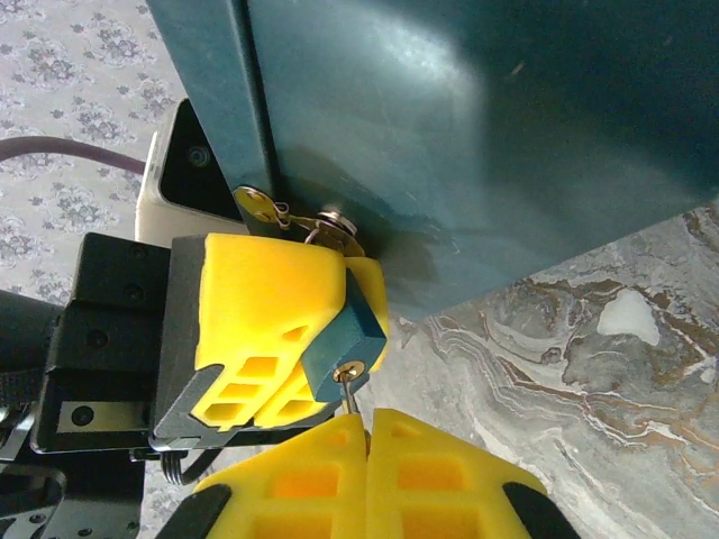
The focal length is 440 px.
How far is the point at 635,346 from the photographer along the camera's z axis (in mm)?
148

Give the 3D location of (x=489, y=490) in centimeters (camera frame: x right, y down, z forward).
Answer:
(1.8, 3.1, 6.1)

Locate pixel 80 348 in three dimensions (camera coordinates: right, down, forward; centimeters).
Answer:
(-8.6, 2.4, 13.3)

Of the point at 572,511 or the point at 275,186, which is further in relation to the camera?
the point at 572,511

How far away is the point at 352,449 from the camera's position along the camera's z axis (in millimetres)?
74

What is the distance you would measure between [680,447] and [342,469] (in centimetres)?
11.9

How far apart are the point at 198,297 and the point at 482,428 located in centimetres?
14.6

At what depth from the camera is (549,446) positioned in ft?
0.550

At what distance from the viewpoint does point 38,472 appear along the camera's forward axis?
20.1 centimetres

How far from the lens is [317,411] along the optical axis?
13.9 cm

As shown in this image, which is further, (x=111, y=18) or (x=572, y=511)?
(x=111, y=18)

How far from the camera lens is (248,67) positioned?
0.215 feet

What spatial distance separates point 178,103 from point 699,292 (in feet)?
0.611

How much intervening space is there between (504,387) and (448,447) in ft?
0.425

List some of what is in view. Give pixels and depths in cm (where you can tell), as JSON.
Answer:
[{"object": "keyhole", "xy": [351, 370], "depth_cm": 10.6}, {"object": "key", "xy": [348, 399]}]

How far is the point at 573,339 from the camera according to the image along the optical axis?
16.8 cm

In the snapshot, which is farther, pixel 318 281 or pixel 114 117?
pixel 114 117

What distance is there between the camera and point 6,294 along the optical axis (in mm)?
191
